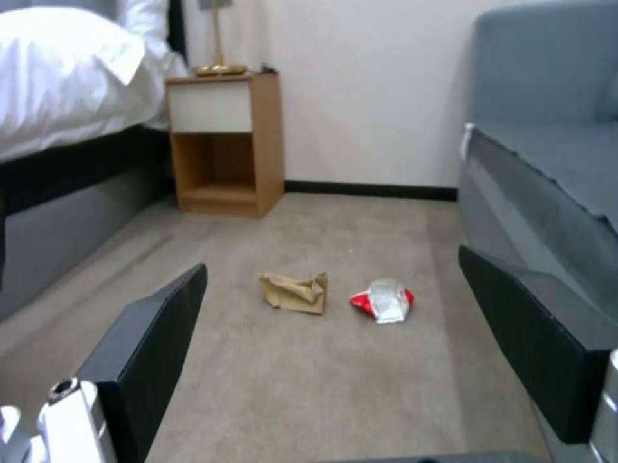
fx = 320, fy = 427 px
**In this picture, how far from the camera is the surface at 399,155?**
about 1439 millimetres

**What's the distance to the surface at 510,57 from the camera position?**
about 1095 millimetres

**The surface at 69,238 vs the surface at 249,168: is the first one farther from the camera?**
no

